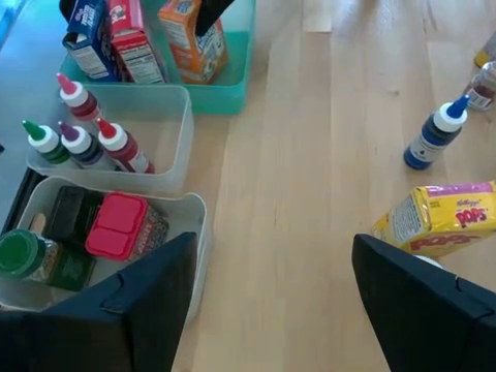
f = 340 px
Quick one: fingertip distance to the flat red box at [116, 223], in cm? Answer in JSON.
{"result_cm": 26.0}
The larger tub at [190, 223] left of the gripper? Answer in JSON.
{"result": true}
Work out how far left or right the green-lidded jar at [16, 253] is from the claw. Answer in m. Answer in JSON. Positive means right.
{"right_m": -0.216}
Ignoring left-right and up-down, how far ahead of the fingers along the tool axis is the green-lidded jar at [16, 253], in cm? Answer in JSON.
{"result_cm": 16.4}
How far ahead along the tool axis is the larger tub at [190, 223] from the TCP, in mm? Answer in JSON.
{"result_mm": 271}
